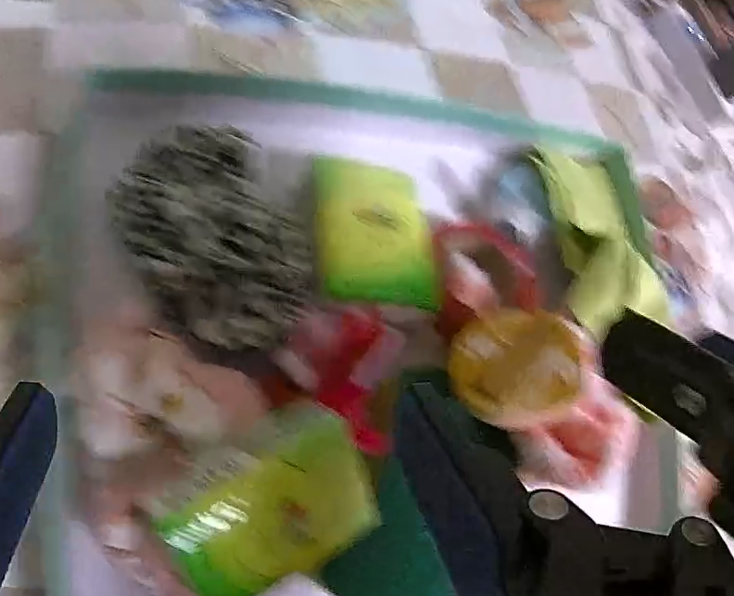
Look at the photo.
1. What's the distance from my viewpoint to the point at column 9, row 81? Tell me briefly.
The point at column 9, row 81 appears at a camera distance of 198 millimetres.
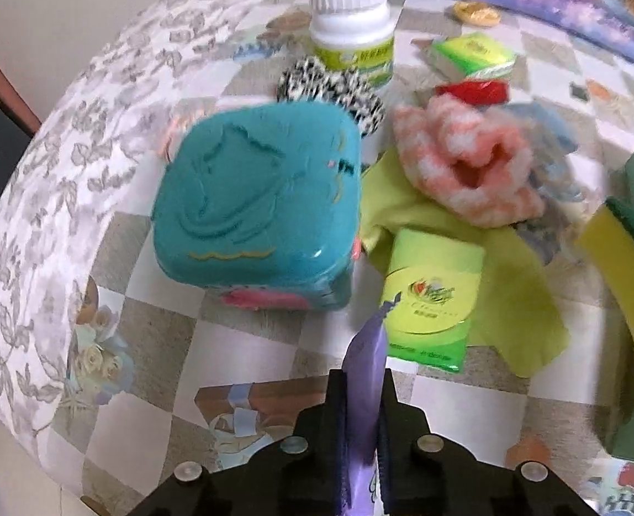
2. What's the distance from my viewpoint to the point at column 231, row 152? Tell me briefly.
The point at column 231, row 152 appears at a camera distance of 125 millimetres.
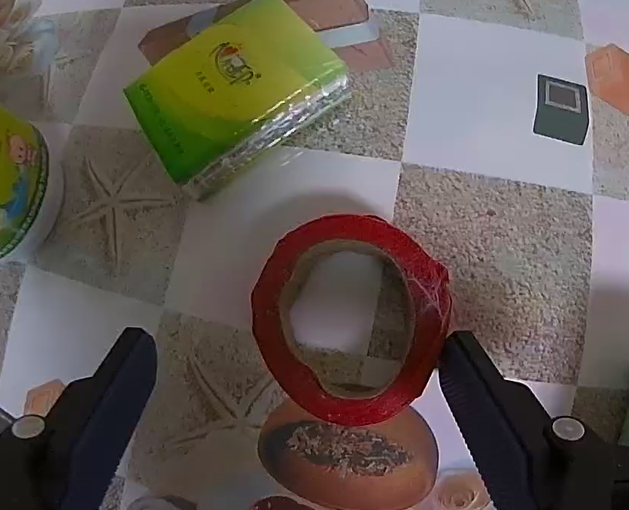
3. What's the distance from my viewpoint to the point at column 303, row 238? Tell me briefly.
The point at column 303, row 238 appears at a camera distance of 127 millimetres.
